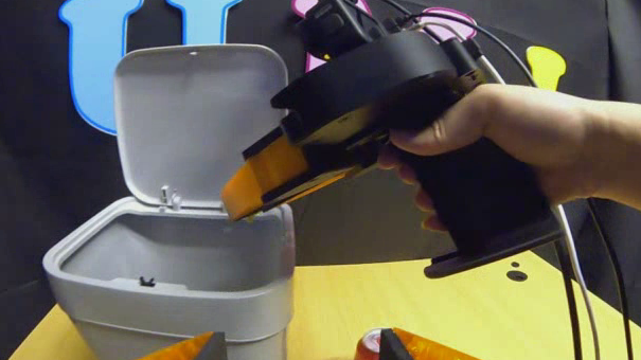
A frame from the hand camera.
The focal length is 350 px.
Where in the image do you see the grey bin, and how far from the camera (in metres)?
(177, 298), 0.190 m
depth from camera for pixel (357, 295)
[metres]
0.644
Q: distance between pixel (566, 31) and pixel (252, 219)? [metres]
0.867
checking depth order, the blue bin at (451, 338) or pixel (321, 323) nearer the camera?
blue bin not visible
